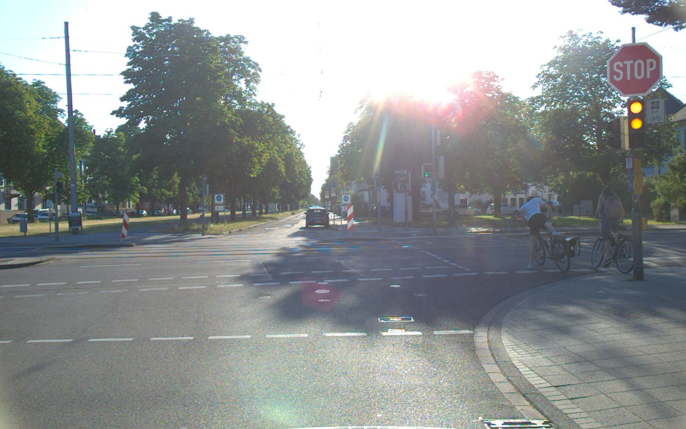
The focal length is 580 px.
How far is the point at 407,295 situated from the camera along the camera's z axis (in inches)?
392

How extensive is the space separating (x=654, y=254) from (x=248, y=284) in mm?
11058

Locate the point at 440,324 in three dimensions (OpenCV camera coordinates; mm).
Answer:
(1290, 1387, 7658)

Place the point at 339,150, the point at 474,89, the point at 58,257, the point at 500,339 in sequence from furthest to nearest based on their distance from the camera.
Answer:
1. the point at 339,150
2. the point at 474,89
3. the point at 58,257
4. the point at 500,339

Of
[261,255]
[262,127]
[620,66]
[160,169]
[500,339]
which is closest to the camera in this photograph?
[500,339]

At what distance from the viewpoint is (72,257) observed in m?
18.0

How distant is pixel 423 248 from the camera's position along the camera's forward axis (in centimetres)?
1844

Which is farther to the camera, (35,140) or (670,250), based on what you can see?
(35,140)

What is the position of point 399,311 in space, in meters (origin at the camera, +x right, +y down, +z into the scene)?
(0.83, 1.36, 8.61)

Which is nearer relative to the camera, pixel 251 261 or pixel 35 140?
pixel 251 261

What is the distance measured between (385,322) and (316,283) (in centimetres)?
378

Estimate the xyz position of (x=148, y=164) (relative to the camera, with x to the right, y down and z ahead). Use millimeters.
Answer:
(-12738, -3102, 38111)

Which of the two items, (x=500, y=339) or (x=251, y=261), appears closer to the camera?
(x=500, y=339)

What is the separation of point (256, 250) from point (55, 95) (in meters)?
62.2

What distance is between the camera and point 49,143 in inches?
2660

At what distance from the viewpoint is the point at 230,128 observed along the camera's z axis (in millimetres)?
38321

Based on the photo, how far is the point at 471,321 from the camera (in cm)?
776

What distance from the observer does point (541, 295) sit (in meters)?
9.55

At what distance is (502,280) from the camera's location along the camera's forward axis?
11.6 meters

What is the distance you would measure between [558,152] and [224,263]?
27198 mm

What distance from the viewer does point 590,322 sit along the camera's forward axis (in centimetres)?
716

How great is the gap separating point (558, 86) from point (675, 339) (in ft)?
110

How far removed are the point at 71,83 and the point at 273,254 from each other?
73.8 feet
